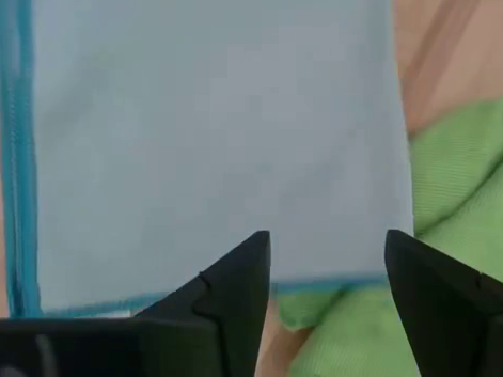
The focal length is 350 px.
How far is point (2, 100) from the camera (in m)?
0.15
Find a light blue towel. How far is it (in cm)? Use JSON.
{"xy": [202, 127], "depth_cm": 17.8}
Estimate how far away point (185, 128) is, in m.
0.17
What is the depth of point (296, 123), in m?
0.19
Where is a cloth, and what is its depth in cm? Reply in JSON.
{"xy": [499, 162], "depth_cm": 21.3}
